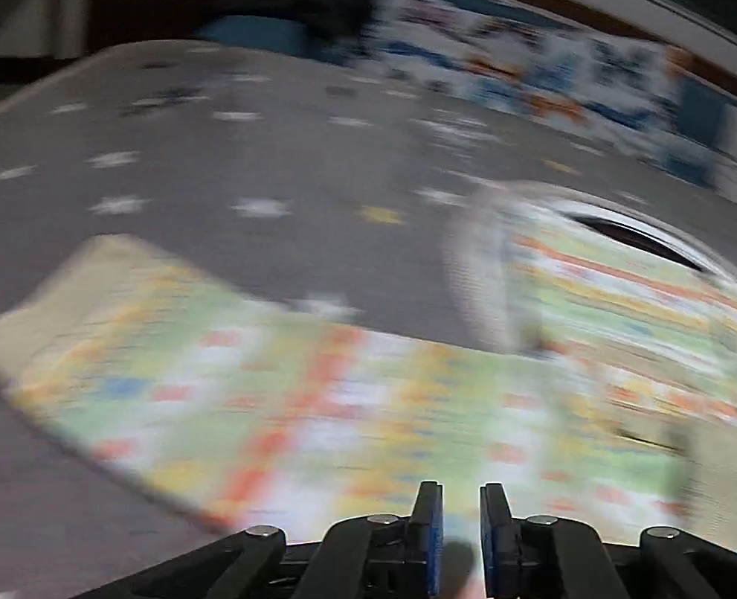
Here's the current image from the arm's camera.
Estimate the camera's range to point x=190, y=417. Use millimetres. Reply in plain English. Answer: Point x=190, y=417 has a depth from the camera of 196 millimetres.
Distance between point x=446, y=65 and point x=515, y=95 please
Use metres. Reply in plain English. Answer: In the real scene, point x=446, y=65 and point x=515, y=95 are separated by 0.261 metres, point to point.
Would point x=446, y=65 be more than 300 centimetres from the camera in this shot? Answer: no
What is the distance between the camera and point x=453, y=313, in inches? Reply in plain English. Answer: The range from the camera to point x=453, y=313 is 11.3 inches.
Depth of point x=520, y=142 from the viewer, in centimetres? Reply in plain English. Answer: The z-distance from the camera to point x=520, y=142 is 54.2 centimetres.
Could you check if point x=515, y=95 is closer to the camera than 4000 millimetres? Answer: yes
